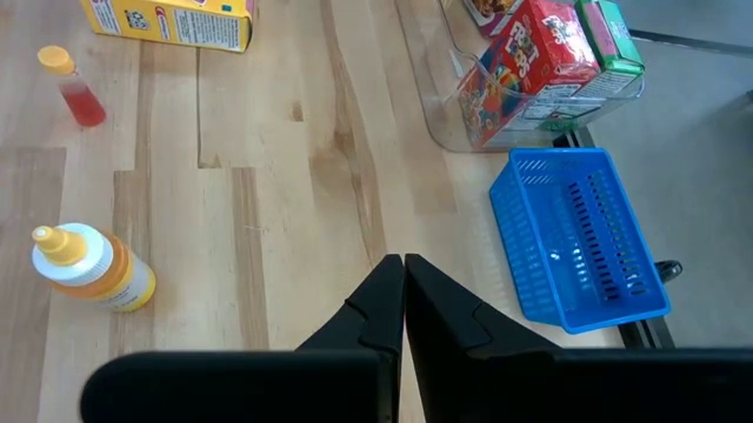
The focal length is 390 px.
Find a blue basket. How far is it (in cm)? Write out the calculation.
Position in the image: (590, 288)
Opposite edges: (507, 255), (634, 219)
Apparent span = √((634 - 507)² + (255 - 219)²) = 132 px
Physical span ≈ 11.6 cm
Depth = focal length · physical span / apparent span = 390 · 11.6 / 132 = 34.3 cm
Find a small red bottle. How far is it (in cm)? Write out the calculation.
Position in the image: (85, 106)
Opposite edges: (47, 46), (96, 125)
Apparent span = √((96 - 47)² + (125 - 46)²) = 93 px
Physical span ≈ 6.5 cm
Depth = focal length · physical span / apparent span = 390 · 6.5 / 93 = 27.3 cm
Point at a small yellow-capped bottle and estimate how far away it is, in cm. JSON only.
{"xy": [92, 269], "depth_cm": 17.7}
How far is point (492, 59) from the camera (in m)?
0.339
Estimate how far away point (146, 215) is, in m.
0.277
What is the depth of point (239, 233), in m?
0.292
